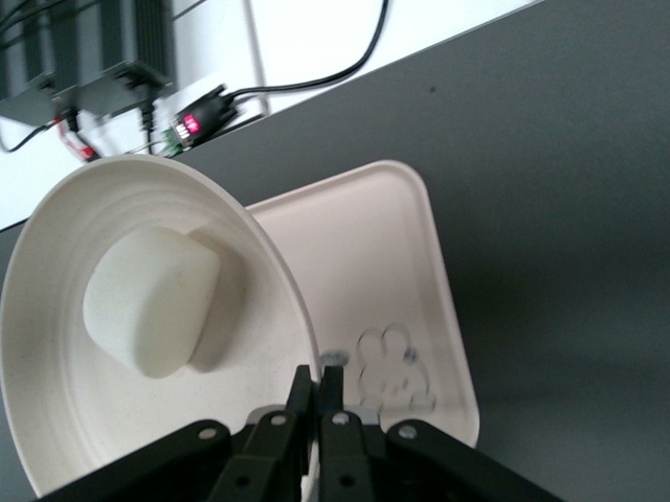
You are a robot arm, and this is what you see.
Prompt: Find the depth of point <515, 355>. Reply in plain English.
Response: From where the picture was taken, point <515, 355> is about 0.265 metres away.

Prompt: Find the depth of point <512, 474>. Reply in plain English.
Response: From where the picture was taken, point <512, 474> is about 0.093 metres away.

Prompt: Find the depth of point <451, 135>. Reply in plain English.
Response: From where the picture was taken, point <451, 135> is about 0.294 metres away.

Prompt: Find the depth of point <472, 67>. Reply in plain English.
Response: From where the picture was taken, point <472, 67> is about 0.292 metres away.

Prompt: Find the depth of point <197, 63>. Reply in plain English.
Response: From where the picture was taken, point <197, 63> is about 0.458 metres away.

